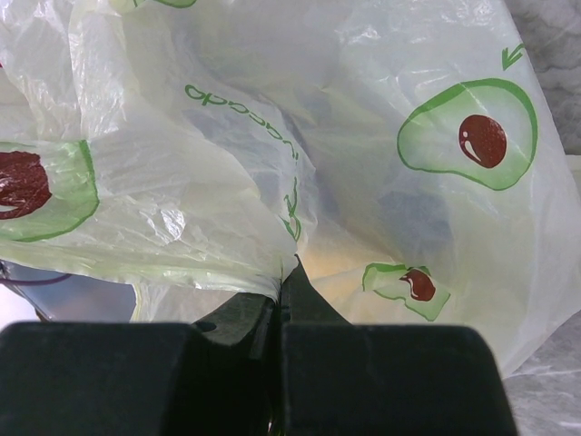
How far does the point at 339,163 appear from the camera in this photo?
20.3 cm

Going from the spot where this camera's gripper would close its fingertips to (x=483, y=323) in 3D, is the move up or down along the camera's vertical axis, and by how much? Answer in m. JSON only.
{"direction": "down", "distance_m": 0.036}

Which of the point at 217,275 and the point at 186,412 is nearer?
the point at 186,412

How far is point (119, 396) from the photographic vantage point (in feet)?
0.099

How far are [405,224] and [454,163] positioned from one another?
0.146 ft

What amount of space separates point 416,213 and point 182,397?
0.181 m

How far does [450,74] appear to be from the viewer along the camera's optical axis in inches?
6.52

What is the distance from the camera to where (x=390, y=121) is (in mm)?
184

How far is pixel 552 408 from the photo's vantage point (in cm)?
24.3

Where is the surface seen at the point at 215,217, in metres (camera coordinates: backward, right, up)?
(-0.124, -0.028, 0.000)

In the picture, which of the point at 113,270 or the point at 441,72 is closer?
the point at 113,270

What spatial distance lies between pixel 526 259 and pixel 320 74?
0.447 feet

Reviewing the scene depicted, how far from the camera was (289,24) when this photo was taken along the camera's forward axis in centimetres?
18.6

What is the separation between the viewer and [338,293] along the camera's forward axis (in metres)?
0.223

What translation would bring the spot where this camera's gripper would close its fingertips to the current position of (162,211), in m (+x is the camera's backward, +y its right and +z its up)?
(0.022, -0.043, 0.020)

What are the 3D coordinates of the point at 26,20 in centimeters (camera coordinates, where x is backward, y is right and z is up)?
(-16.7, -12.8, 9.2)

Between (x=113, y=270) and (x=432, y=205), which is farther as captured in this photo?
(x=432, y=205)

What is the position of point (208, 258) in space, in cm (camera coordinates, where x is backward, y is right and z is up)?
(-12.2, -3.0, -1.4)

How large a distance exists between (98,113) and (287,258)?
0.305 feet

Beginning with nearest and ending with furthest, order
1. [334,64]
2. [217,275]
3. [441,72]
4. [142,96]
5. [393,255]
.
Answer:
[217,275] < [142,96] < [441,72] < [334,64] < [393,255]

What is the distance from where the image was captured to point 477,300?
185mm

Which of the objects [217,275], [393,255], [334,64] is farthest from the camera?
[393,255]

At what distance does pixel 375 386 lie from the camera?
30 mm

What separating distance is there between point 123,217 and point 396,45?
14.9 cm

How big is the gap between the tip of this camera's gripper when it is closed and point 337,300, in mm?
87

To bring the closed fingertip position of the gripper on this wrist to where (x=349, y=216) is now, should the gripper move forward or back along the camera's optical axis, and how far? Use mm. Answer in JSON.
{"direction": "forward", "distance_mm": 66}

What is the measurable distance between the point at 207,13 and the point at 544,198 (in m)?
0.181
